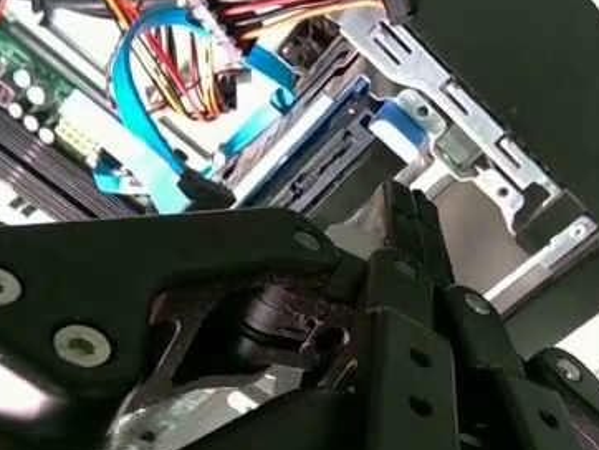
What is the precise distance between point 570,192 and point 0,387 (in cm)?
15.8

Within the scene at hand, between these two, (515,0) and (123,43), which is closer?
(515,0)

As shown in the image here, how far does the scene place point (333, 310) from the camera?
0.113 m

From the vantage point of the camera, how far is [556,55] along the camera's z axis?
16.6cm

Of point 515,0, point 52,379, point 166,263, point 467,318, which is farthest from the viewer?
point 515,0

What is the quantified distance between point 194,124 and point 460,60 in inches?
8.38

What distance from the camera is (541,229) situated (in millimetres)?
192

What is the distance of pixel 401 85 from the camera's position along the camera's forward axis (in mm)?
190

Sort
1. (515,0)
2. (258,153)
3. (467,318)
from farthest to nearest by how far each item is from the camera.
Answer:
(258,153), (515,0), (467,318)

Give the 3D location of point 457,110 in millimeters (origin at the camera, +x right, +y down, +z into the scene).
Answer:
(44, -32, 180)

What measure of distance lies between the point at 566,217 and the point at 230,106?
0.200 metres

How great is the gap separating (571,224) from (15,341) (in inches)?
6.52

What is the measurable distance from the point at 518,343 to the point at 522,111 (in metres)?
0.076

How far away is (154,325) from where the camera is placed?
0.094m

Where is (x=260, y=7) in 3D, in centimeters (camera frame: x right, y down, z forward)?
(-0.9, -5.4, 16.8)

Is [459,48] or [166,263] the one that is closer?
[166,263]

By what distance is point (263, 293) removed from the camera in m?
0.110

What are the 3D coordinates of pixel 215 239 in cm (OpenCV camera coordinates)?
(-1.3, 0.2, 10.4)

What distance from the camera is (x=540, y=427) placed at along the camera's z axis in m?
0.087

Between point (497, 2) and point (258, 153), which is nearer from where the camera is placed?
point (497, 2)

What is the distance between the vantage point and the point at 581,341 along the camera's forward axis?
408mm

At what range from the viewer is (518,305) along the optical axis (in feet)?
0.660

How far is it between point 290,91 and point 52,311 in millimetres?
190
